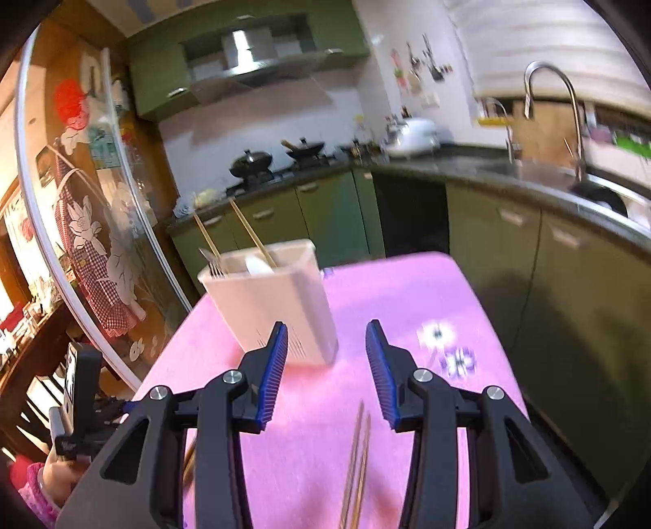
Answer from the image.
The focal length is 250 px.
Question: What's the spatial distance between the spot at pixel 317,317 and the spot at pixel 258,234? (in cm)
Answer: 138.6 cm

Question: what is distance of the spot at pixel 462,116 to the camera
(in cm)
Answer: 108.1 cm

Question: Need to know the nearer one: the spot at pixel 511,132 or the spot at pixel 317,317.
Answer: The spot at pixel 317,317

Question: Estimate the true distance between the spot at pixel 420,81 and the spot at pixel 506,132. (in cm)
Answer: 70.4 cm

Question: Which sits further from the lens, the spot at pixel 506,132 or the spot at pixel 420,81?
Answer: The spot at pixel 420,81

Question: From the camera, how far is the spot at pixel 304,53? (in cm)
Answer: 119.6 cm

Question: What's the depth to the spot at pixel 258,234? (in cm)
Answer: 157.1 cm

